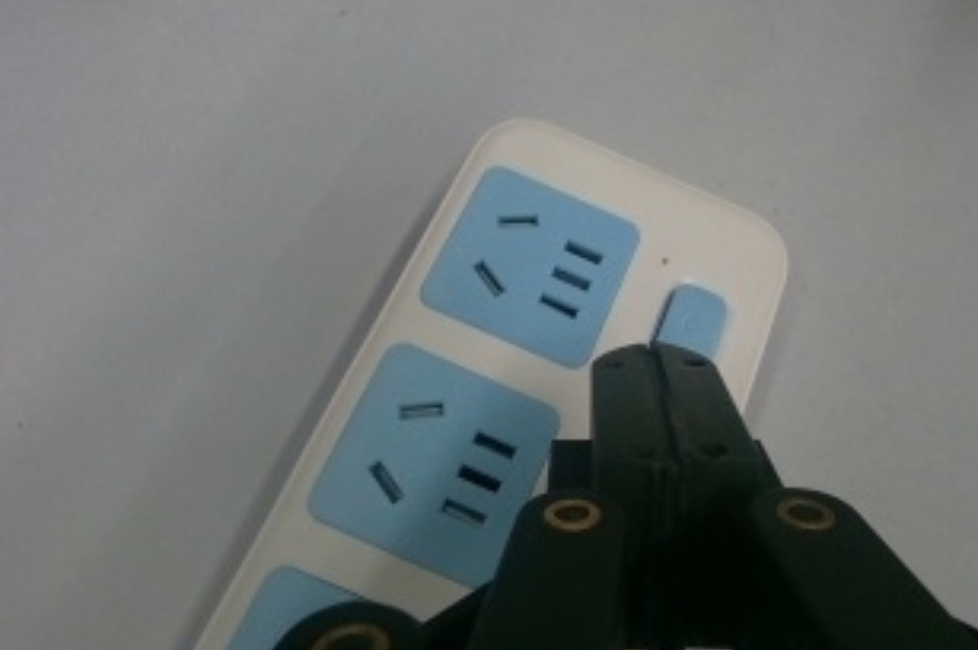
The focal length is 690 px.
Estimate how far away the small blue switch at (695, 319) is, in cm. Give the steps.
True span ≈ 1.2 cm
Edge pixels: (662, 309), (720, 327)
Apparent span = √((720 - 662)² + (327 - 309)²) = 61 px
Distance = focal length · true span / apparent span = 690 · 1.2 / 61 = 13.6 cm
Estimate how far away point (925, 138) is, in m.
0.196
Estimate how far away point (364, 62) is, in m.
0.179
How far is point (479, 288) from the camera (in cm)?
13.4
